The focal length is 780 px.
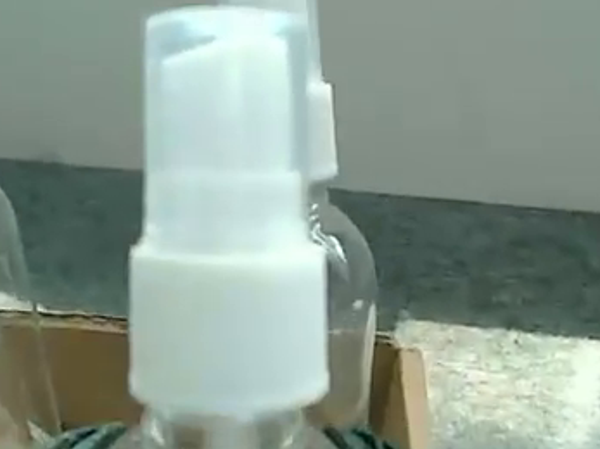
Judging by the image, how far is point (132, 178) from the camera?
379mm

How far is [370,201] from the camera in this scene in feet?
1.21

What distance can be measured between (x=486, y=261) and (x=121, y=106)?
18.3 centimetres

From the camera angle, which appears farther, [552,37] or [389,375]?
[552,37]

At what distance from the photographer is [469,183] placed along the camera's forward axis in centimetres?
36.7

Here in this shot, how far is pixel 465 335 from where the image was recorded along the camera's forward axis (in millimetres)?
281

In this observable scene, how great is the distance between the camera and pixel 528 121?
1.147ft

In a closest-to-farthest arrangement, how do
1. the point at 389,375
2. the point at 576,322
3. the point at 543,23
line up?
the point at 389,375, the point at 576,322, the point at 543,23

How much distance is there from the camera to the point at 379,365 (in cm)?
20.9

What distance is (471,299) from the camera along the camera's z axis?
30.1 cm

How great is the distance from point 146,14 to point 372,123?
0.366 feet

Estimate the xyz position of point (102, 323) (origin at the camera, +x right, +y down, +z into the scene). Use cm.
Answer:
(-5.6, 2.8, 21.8)

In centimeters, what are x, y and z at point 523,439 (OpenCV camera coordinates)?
(6.8, 6.5, 23.7)

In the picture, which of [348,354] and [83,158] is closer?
[348,354]

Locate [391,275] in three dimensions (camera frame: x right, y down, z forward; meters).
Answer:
(0.037, 0.021, 0.314)

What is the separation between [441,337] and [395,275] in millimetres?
42

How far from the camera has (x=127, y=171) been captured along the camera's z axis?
1.269 ft

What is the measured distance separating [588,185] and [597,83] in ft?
0.15

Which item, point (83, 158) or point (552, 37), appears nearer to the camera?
point (552, 37)

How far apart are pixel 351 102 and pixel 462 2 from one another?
0.06 meters

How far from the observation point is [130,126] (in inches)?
14.87

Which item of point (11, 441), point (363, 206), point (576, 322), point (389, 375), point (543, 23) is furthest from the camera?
point (363, 206)

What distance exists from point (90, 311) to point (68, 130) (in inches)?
5.17
